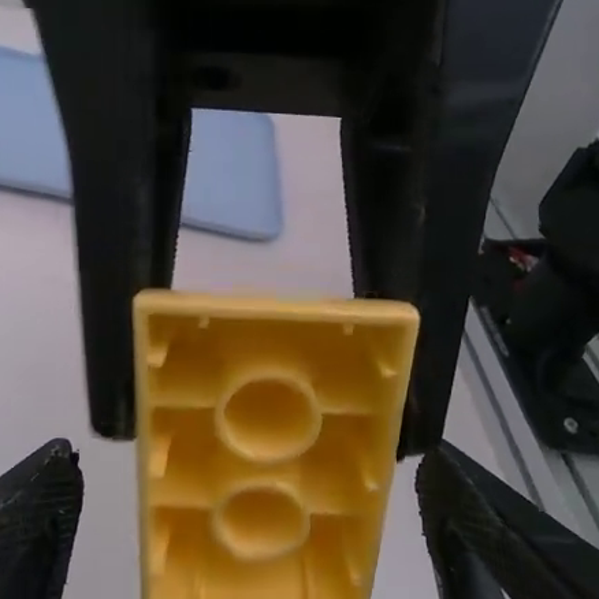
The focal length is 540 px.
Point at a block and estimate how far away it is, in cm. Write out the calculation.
Location: (270, 401)
Edge pixels: (138, 444), (397, 444)
Size in pixels = 397 - 138 = 259 px
Real size ≈ 3.2 cm
Depth = focal length × real size / size in pixels = 540 × 3.2 / 259 = 6.7 cm
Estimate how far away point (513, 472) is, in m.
0.366
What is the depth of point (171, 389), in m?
0.064
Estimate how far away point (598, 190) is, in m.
0.331
